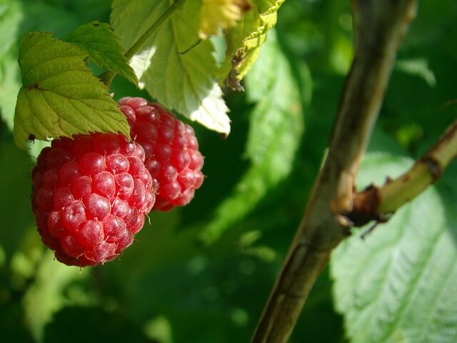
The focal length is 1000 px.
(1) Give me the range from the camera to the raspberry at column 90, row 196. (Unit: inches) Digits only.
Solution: 5.9
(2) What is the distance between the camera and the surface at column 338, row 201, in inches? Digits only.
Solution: 5.4
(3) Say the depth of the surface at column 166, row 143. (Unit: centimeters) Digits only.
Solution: 16.1
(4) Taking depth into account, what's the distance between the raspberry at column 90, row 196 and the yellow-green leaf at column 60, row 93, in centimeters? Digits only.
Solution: 1.6
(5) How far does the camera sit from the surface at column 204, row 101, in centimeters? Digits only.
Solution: 16.5
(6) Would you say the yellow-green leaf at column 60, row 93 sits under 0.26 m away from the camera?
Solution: yes
